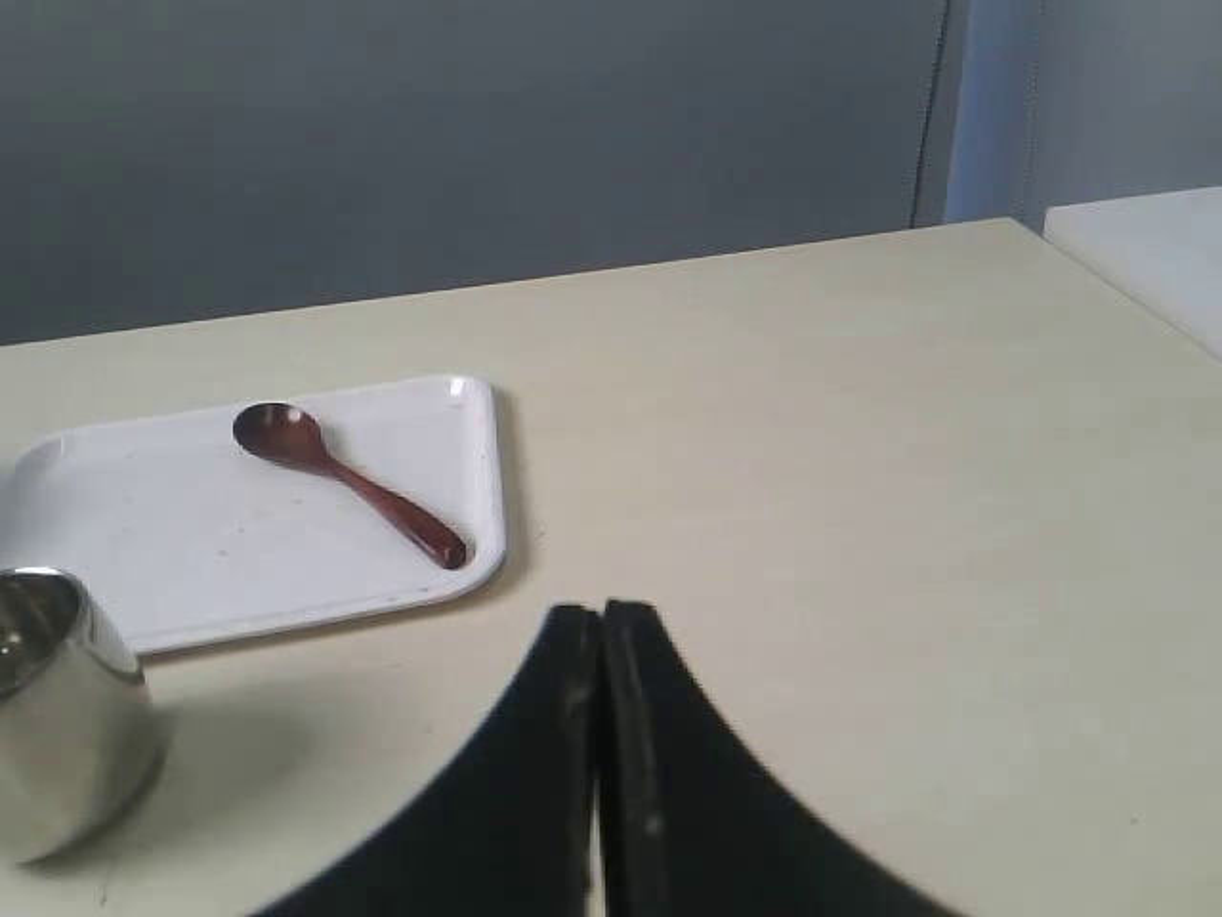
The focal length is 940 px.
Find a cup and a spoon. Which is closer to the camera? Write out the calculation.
Cup: at (60, 705), depth ≈ 28.5 cm
Spoon: at (350, 486), depth ≈ 46.7 cm
Compare the depths: 28.5 < 46.7
Closer to the camera: cup
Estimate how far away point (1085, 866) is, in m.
0.278
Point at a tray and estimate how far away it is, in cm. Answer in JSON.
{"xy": [151, 535], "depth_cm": 45.1}
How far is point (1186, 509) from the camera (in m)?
0.404
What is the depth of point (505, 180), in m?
0.896
